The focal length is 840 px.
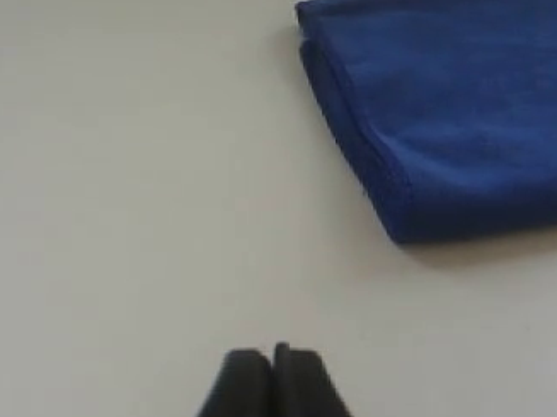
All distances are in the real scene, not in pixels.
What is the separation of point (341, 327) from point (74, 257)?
9.5cm

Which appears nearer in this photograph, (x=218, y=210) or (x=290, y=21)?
(x=218, y=210)

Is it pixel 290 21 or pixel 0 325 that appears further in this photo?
pixel 290 21

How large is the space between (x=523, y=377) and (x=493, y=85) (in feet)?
0.451

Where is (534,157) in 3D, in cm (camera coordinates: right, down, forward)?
(9.4, -1.9, 31.3)

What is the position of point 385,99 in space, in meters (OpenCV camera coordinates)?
(0.043, -0.044, 0.339)

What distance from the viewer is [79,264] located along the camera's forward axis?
285 mm

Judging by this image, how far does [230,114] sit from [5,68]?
0.352ft

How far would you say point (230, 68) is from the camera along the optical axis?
38.0 centimetres

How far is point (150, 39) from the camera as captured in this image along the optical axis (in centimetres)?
39.8

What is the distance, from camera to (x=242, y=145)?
1.107 ft

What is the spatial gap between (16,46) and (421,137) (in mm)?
197

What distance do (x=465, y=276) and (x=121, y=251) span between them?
0.118m

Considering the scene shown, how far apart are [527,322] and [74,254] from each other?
6.00 inches

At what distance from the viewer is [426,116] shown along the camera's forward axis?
13.06 inches

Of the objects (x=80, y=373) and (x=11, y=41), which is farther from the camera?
(x=11, y=41)

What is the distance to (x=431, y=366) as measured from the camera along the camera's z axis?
10.16 inches

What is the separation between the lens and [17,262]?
285mm

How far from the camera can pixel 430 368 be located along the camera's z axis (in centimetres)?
25.7

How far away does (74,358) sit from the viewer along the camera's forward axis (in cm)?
25.6

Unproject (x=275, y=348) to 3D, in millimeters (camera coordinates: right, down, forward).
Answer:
(-1, 43, 259)
